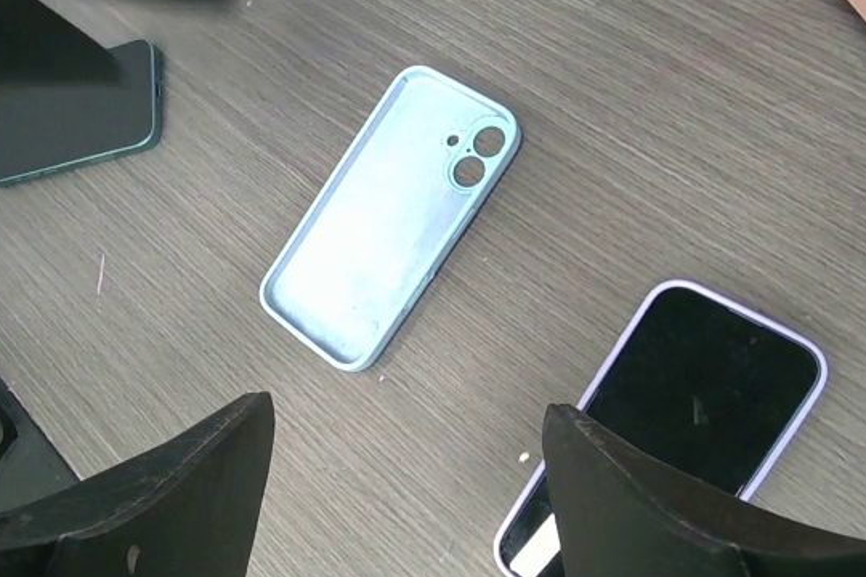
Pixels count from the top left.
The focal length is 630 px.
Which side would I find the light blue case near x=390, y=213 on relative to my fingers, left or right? Left.
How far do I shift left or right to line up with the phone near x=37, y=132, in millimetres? Left: 245 millimetres.
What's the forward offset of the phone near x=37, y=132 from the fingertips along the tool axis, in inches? About 11.1 inches.
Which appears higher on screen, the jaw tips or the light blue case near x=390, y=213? The light blue case near x=390, y=213.
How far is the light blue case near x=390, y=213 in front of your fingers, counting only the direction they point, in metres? About 0.173 metres.
